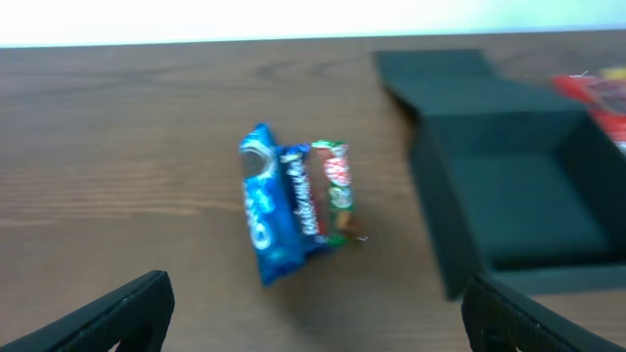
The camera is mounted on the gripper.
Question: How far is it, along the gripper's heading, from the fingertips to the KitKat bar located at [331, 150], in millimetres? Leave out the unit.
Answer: 295

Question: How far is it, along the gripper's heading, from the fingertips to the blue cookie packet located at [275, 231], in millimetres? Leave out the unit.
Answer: 175

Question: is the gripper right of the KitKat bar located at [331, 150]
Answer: no

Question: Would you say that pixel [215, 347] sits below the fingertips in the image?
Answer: yes

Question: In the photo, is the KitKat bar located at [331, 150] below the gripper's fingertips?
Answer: no

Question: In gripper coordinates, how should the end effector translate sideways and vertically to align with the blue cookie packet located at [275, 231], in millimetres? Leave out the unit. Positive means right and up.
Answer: [-38, -105]

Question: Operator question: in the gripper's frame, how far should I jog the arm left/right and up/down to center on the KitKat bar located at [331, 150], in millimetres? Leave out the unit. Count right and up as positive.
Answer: [19, -71]

